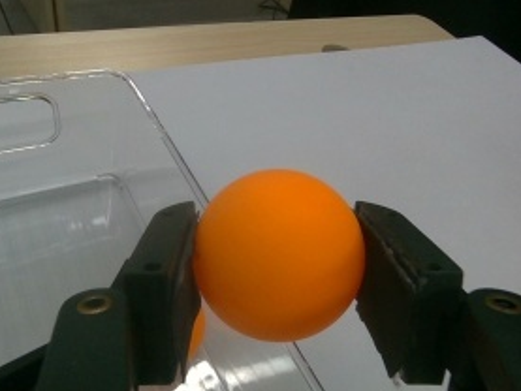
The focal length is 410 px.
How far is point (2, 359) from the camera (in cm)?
18.2
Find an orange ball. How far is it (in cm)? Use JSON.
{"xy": [281, 249], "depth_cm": 7.4}
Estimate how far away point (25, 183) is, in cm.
24.2
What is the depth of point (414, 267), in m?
0.07
